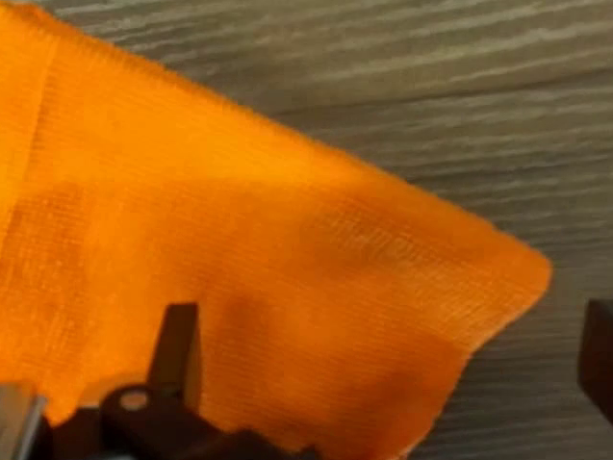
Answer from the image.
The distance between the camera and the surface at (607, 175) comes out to 21.0 centimetres.
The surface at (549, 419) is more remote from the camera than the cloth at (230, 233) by 7.0 centimetres.
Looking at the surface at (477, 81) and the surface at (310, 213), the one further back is the surface at (477, 81).
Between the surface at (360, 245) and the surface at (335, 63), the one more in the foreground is the surface at (360, 245).
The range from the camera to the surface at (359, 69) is 19.8 centimetres.
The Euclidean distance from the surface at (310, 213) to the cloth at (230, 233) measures 1.9 centimetres.
